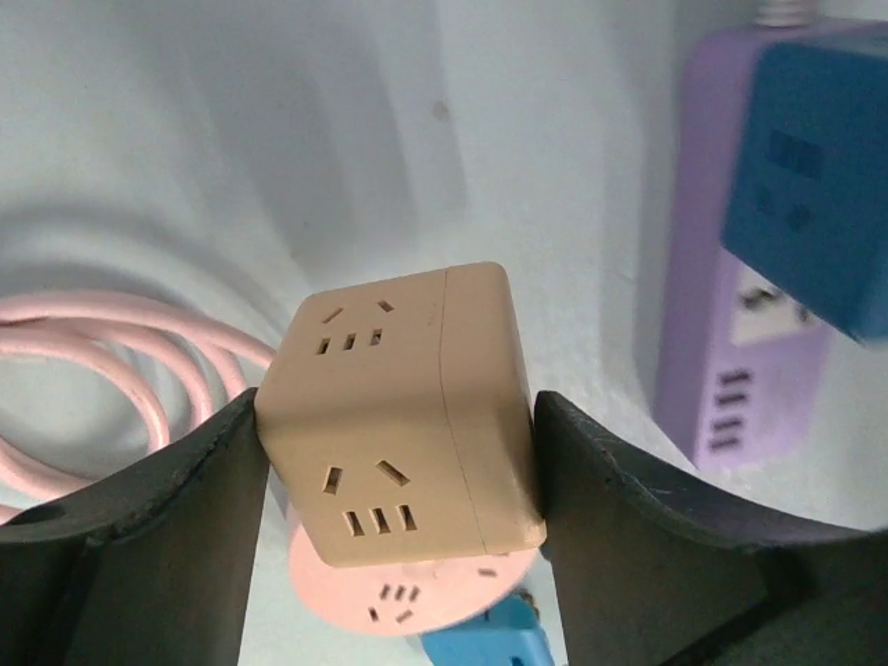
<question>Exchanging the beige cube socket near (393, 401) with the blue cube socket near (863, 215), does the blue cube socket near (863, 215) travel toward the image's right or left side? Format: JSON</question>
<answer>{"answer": "left"}</answer>
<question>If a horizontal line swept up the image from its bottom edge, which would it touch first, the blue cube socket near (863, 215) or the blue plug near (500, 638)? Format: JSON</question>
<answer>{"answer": "the blue plug"}</answer>
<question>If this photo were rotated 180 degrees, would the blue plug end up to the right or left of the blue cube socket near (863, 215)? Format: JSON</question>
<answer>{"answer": "right"}</answer>
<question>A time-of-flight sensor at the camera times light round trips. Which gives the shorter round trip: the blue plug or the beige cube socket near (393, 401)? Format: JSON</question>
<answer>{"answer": "the beige cube socket"}</answer>
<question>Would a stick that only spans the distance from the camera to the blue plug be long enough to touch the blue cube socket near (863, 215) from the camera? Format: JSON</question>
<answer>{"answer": "yes"}</answer>
